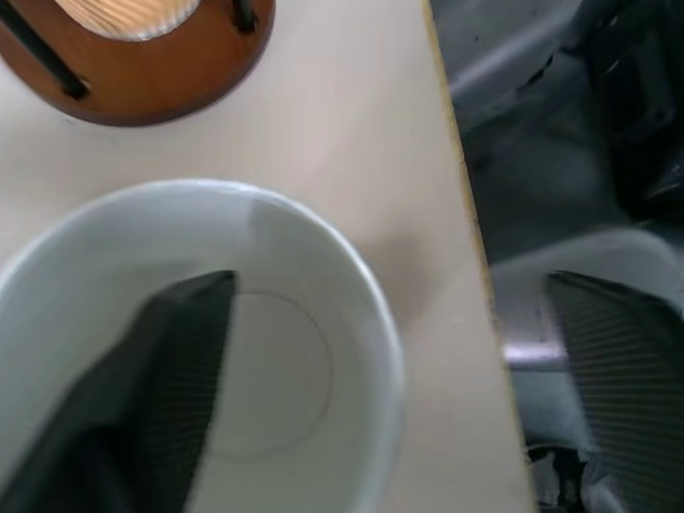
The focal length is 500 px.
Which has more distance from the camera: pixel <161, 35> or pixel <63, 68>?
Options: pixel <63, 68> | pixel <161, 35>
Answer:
pixel <161, 35>
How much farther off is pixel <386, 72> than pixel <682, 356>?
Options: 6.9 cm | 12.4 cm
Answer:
12.4 cm
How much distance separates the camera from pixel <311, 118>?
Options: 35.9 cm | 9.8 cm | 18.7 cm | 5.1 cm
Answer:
18.7 cm
